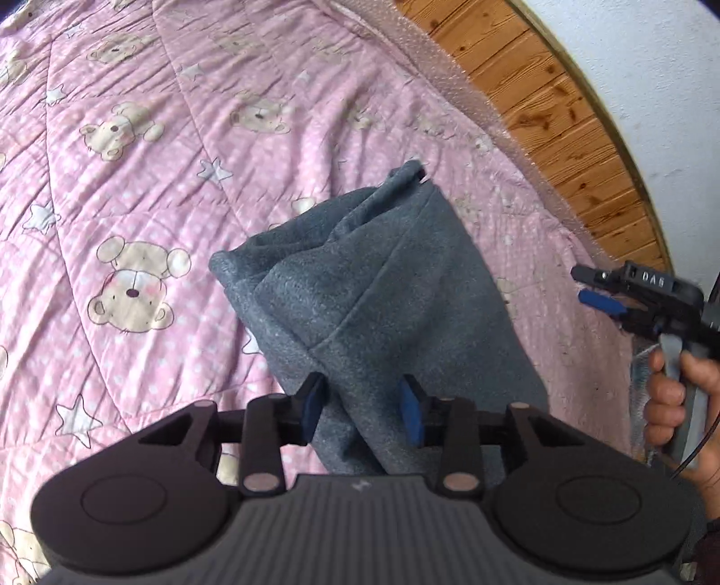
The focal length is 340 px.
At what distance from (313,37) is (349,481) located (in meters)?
0.469

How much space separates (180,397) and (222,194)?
13.4 cm

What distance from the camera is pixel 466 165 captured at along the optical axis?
1.428 feet

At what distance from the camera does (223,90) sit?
0.229 meters

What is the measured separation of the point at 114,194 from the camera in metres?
0.158

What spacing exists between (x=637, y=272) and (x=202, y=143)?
370 millimetres

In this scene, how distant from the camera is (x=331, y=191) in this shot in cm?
26.1

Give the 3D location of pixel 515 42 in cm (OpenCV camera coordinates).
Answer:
(22.4, -39.3, 34.3)

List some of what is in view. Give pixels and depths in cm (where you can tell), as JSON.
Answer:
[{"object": "grey fleece garment", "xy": [374, 288]}, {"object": "wooden headboard", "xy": [540, 117], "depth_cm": 43.8}, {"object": "pink teddy-bear quilt", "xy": [135, 189], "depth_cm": 16.8}]

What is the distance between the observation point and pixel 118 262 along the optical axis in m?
0.154

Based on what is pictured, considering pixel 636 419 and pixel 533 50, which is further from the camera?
pixel 636 419

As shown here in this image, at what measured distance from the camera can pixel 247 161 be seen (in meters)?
0.225

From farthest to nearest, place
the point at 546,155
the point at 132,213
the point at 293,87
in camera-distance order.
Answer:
the point at 546,155, the point at 293,87, the point at 132,213

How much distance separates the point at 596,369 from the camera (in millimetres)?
533

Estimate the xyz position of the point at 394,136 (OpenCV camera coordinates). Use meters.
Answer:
(0.036, -0.196, 0.349)

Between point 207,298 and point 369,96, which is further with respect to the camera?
point 369,96

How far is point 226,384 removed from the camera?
175 millimetres

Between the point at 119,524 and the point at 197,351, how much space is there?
13.9cm
